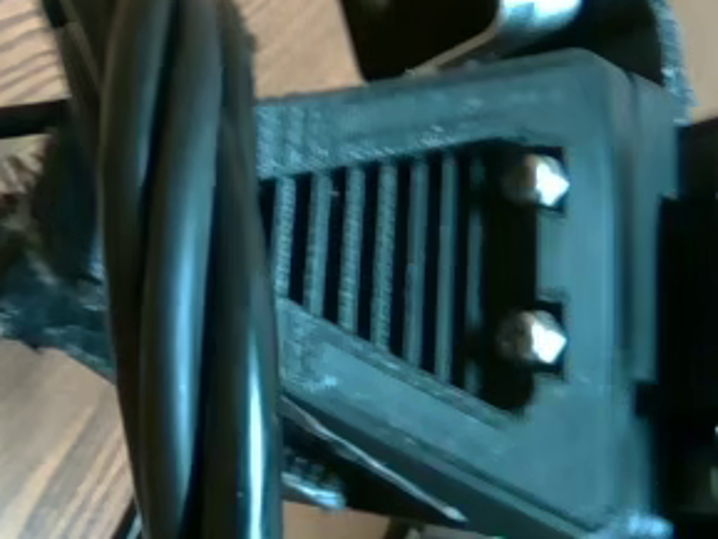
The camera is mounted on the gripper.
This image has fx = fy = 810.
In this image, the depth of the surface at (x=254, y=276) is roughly 7 centimetres.
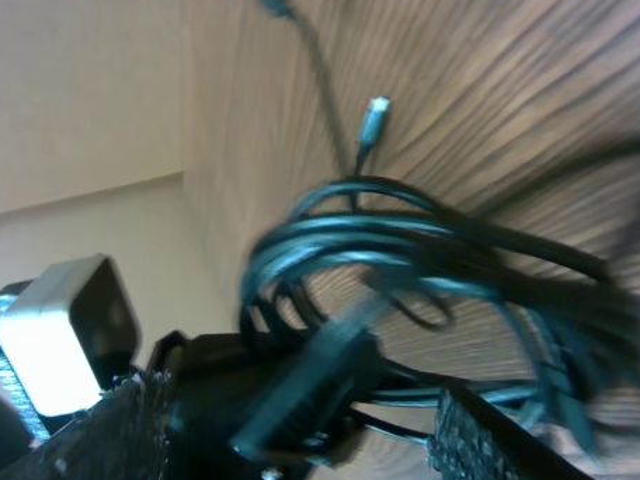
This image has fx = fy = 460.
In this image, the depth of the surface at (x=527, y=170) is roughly 19 centimetres.
